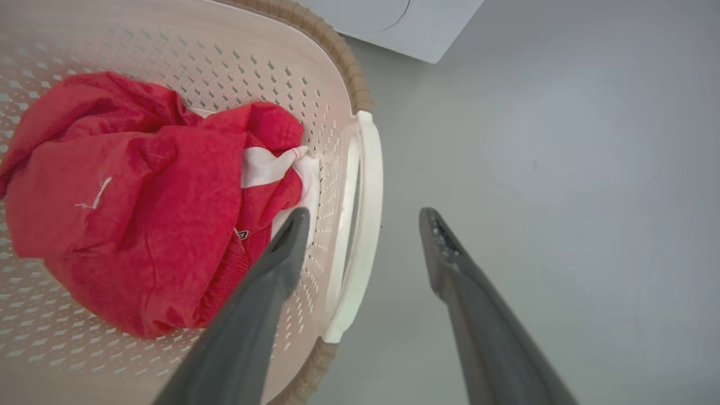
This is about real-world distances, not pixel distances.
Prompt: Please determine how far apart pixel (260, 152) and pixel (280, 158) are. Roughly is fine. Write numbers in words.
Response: Nineteen millimetres

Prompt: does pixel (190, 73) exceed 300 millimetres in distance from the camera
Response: No

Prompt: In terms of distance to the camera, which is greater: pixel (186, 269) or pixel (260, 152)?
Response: Pixel (260, 152)

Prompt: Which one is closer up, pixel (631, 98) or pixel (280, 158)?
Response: Pixel (280, 158)

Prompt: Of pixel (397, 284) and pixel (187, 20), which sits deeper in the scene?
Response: Pixel (397, 284)

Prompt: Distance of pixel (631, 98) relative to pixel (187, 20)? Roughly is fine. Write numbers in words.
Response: Five hundred twenty-three millimetres

